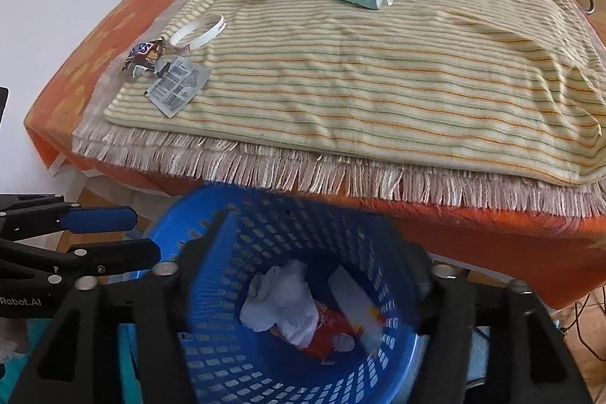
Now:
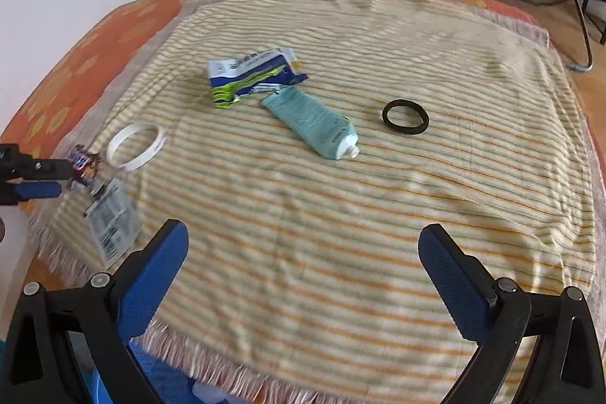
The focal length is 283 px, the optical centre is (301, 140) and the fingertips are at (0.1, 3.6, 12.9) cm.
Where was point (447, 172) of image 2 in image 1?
[464, 12]
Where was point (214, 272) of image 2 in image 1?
[287, 84]
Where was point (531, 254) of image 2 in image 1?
[548, 54]
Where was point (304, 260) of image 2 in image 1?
[366, 61]
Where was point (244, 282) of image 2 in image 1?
[316, 84]
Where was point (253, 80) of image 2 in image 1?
out of view
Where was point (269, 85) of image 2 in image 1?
out of view
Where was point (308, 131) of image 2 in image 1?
out of view
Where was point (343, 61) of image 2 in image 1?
out of view
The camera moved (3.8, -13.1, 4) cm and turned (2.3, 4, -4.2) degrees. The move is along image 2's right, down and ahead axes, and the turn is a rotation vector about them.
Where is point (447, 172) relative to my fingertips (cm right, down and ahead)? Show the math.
Same point in image 1: (464, 12)
Lens distortion: too large to triangulate
Estimated depth ≈ 20.1 cm
Right of the camera ≈ 11.6 cm
Down from the camera ≈ 2.6 cm
From the fingertips = (right, down, depth) - fingertips = (11.6, 2.6, 20.1) - (0.1, 3.6, 12.9) = (11.5, -1.0, 7.2) cm
Between the fingers? no
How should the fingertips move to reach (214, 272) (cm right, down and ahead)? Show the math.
Same point in image 1: (287, 84)
Lens distortion: too large to triangulate
Estimated depth ≈ 18.0 cm
Right of the camera ≈ -6.2 cm
Down from the camera ≈ 9.5 cm
From the fingertips = (right, down, depth) - fingertips = (-6.2, 9.5, 18.0) - (0.1, 3.6, 12.9) = (-6.3, 5.9, 5.1) cm
Between the fingers? no
